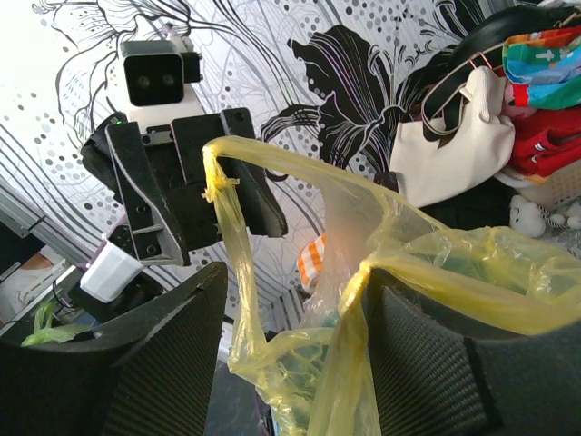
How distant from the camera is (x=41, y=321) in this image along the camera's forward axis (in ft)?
2.796

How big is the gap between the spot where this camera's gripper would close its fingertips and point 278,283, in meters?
0.793

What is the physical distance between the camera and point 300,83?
0.744 metres

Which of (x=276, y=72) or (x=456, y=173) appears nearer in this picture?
(x=456, y=173)

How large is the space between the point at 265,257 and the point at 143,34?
0.542 m

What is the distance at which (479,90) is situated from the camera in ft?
1.971

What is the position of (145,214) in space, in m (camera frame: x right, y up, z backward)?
(-0.091, 0.005, -0.219)

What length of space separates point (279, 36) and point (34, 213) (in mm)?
612

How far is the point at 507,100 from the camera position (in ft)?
1.986

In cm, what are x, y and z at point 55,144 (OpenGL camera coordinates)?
(-46.5, 15.4, -68.7)

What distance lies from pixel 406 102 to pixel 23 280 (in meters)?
1.019

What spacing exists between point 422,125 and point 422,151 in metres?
0.061

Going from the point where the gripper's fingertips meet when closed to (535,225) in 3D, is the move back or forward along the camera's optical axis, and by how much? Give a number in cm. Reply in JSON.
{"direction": "forward", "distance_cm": 42.6}

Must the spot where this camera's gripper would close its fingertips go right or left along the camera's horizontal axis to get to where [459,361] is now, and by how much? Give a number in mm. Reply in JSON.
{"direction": "right", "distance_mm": 28}

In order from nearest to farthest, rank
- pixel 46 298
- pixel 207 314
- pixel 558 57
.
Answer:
pixel 207 314
pixel 558 57
pixel 46 298

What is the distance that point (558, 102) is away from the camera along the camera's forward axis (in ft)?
1.813

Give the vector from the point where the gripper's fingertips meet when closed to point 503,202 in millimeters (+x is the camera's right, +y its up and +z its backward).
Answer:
(370, 55, -463)

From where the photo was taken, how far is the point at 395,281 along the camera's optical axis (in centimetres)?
11.3

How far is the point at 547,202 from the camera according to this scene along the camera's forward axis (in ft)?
1.881

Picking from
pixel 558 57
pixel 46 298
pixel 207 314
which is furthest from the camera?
pixel 46 298

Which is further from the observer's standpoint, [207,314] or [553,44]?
[553,44]

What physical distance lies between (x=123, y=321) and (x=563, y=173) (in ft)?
2.148

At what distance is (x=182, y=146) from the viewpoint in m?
0.237

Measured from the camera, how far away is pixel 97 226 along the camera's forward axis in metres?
0.770

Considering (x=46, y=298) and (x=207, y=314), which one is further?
(x=46, y=298)

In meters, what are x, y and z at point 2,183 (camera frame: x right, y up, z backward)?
(-0.576, 0.078, -0.693)

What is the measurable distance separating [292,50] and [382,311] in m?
0.716
